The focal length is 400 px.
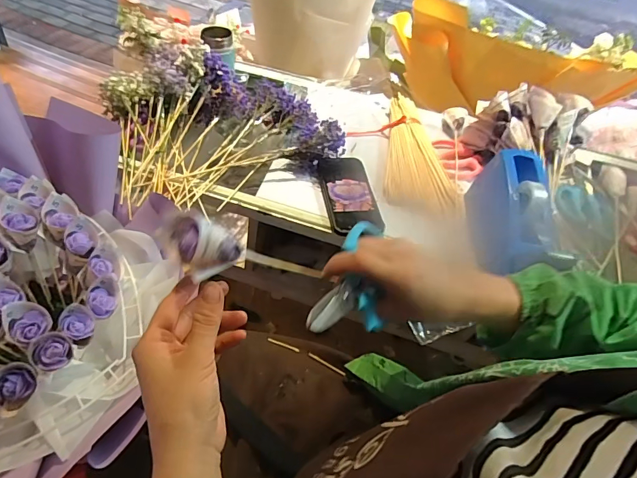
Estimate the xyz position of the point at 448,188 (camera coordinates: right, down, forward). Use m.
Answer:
(0.206, -0.082, 0.685)

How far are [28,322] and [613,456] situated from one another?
17.90 inches

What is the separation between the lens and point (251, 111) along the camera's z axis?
67.2 centimetres

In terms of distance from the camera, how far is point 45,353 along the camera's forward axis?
374 millimetres

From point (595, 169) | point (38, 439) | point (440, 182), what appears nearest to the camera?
point (38, 439)

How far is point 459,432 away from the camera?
23.9cm

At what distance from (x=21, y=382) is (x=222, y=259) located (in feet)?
0.797

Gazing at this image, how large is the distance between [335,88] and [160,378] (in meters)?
0.703

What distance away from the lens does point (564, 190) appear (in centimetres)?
69.5

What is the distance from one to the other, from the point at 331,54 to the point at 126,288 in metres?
1.077

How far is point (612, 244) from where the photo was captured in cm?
67.0

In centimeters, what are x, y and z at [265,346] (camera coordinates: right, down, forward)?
(-8.7, 16.9, 63.3)

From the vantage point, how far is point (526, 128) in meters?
0.692

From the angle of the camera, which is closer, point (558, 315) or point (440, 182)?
point (558, 315)

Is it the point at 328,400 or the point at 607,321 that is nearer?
the point at 607,321

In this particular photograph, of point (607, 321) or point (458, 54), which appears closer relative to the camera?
point (607, 321)

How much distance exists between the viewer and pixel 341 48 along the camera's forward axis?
50.06 inches

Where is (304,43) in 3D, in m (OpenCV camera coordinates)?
(-0.049, -0.602, 1.234)

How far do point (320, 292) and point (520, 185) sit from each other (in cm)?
34.7

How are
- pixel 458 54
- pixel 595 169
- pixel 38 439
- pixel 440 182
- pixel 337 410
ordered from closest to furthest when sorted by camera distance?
pixel 38 439 → pixel 337 410 → pixel 440 182 → pixel 595 169 → pixel 458 54

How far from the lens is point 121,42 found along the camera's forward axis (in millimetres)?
1170

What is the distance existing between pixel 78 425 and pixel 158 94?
0.494 m

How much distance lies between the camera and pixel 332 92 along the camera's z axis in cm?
81.4
